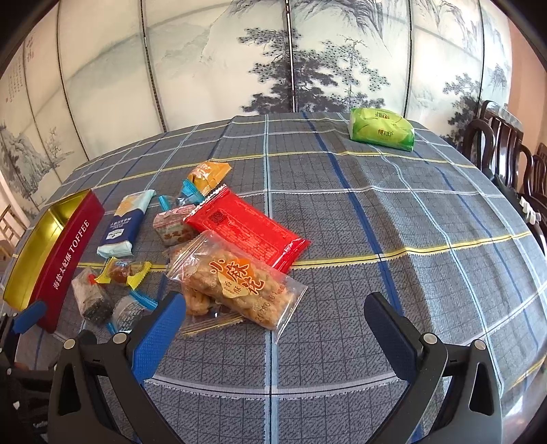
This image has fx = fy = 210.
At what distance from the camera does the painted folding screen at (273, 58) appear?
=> 513 mm
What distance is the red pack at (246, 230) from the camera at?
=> 192 mm
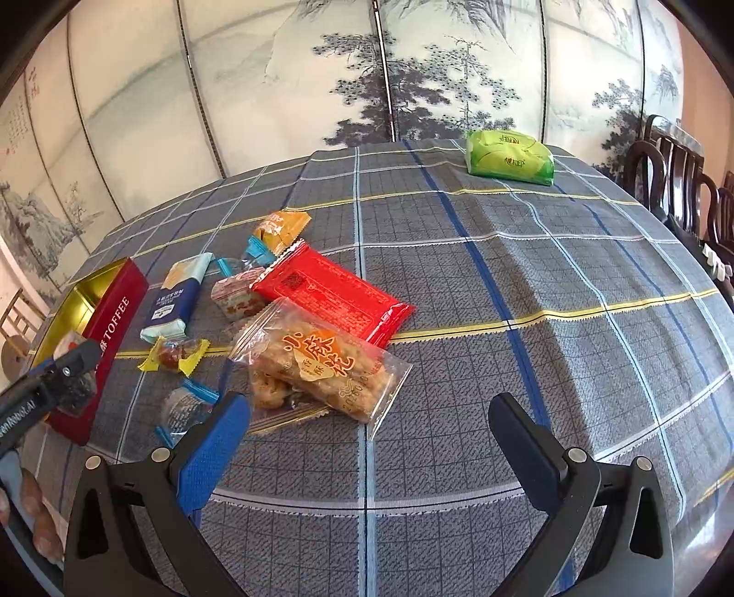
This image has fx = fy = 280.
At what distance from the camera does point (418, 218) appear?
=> 296 mm
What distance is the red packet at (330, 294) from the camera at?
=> 199 mm
